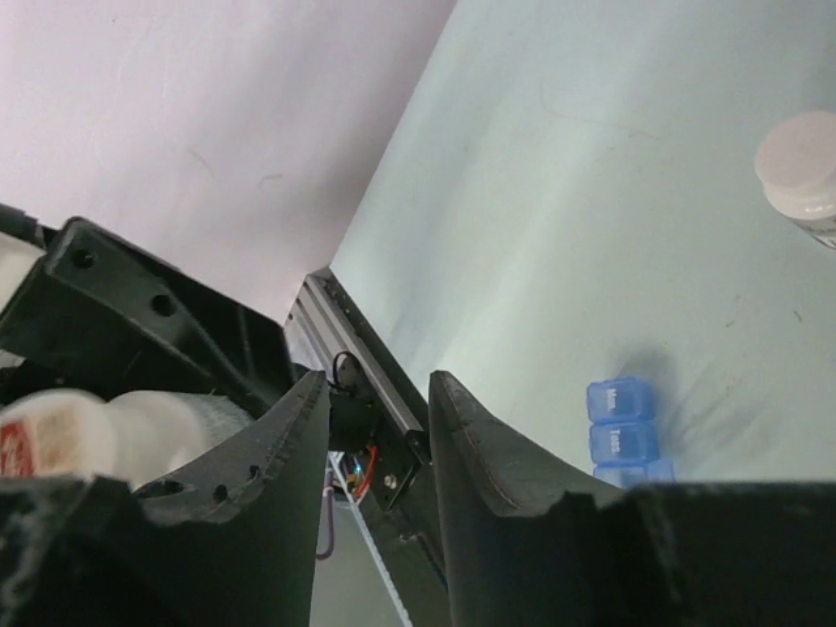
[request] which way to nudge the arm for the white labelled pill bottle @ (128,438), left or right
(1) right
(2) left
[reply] (2)
